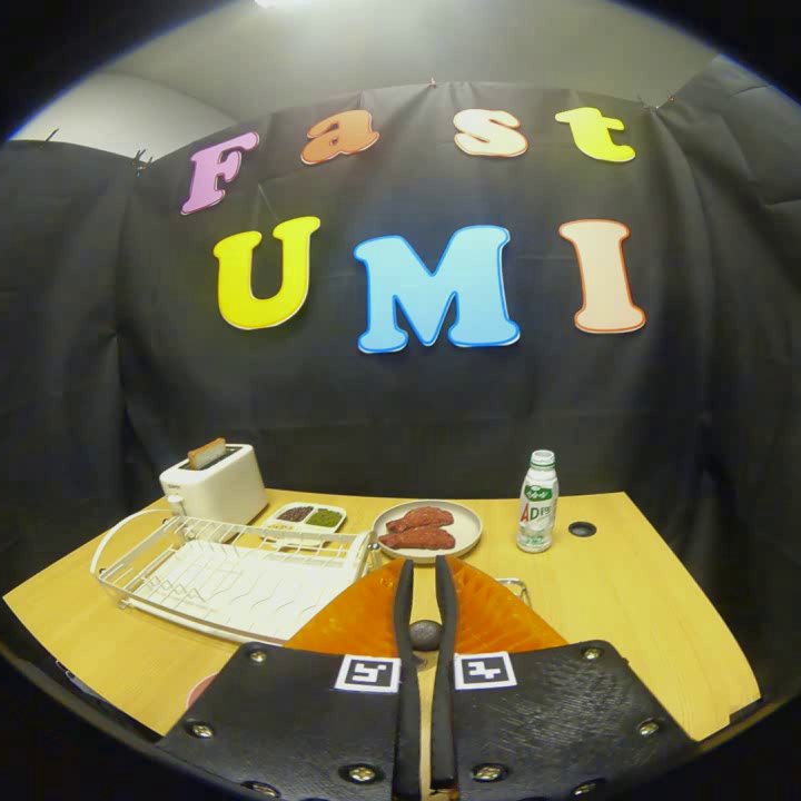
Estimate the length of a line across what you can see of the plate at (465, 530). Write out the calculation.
Real size ≈ 19.9 cm
Edges: (374, 531), (481, 531)
Size in the image = 481 − 374 = 107 px
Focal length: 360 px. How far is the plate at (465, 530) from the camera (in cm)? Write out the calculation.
Depth = focal length × real size ÷ size in the image = 360 × 19.9 ÷ 107 = 67.0 cm
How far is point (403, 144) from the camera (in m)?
0.666
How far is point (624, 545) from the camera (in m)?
0.547
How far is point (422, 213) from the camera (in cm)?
70.6
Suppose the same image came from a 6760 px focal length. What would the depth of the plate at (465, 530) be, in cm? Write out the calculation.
Depth = focal length × real size ÷ size in the image = 6760 × 19.9 ÷ 107 = 1257.2 cm
